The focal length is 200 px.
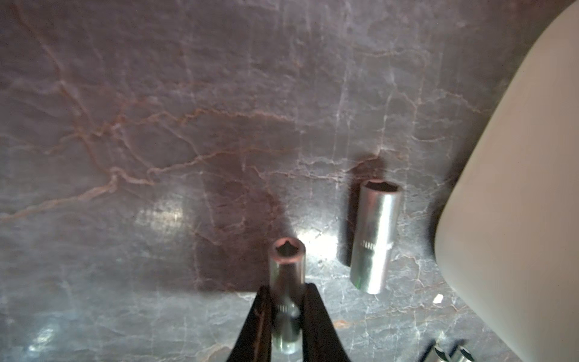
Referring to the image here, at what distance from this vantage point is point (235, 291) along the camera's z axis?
0.099m

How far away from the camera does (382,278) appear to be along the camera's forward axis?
92 mm

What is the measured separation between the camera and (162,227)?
3.28 inches

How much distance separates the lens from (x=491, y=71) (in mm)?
90

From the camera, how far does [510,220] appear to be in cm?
7.2

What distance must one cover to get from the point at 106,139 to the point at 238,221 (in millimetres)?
55

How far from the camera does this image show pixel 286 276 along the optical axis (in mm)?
73

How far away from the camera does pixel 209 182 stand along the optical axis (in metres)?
0.082

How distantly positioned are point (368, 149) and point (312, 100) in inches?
1.28

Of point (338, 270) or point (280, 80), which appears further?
point (338, 270)

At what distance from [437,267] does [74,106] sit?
182mm

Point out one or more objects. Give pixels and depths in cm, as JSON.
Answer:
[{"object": "box wall", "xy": [517, 188], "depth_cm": 7.3}]

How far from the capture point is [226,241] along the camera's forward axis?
0.297 ft

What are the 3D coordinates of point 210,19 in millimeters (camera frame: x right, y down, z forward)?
(-25, -49, 66)

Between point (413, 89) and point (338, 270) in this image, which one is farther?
point (338, 270)

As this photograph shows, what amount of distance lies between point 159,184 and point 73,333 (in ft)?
0.256

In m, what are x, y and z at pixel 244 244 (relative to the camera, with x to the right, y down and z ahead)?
(-0.020, 0.028, 0.093)
